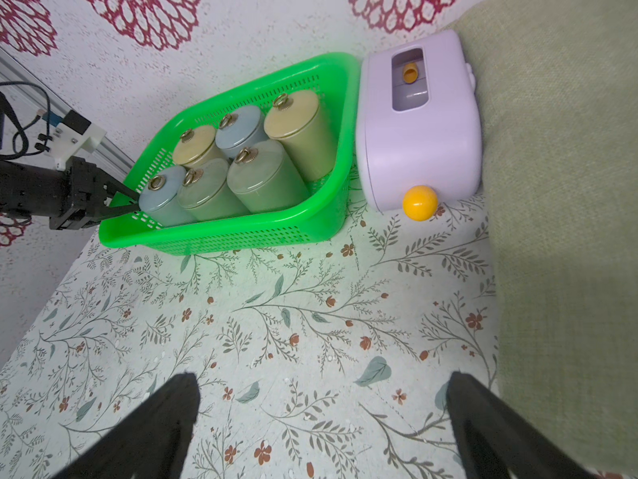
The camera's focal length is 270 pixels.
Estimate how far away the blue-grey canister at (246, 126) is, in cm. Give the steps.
Actual size ≈ 8.0 cm
Endpoints: (216, 144), (263, 117)
Apparent size = √((263 - 216)² + (144 - 117)²) = 54 px
Distance = focal length × actual size / apparent size = 270 × 8.0 / 54 = 40.0 cm
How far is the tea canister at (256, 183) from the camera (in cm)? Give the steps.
Actual size ≈ 7.4 cm
Endpoints: (236, 195), (292, 163)
Apparent size = √((292 - 236)² + (195 - 163)²) = 64 px
Distance = focal length × actual size / apparent size = 270 × 7.4 / 64 = 31.2 cm
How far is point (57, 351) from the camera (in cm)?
44.4
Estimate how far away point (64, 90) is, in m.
0.577
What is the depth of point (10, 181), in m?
0.296
